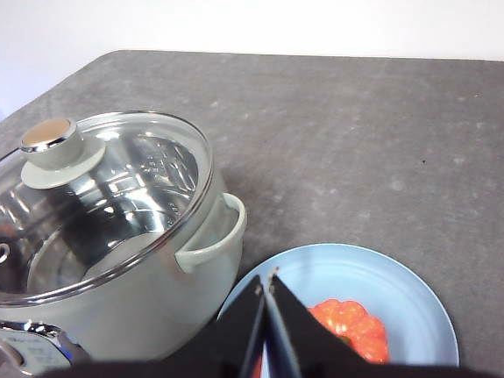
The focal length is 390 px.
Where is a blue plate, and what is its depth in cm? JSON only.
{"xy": [320, 272], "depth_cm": 39.9}
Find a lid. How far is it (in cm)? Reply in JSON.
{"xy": [94, 192], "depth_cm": 43.2}
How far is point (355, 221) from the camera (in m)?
0.449
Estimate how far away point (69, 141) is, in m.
0.307
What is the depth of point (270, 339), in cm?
11.0
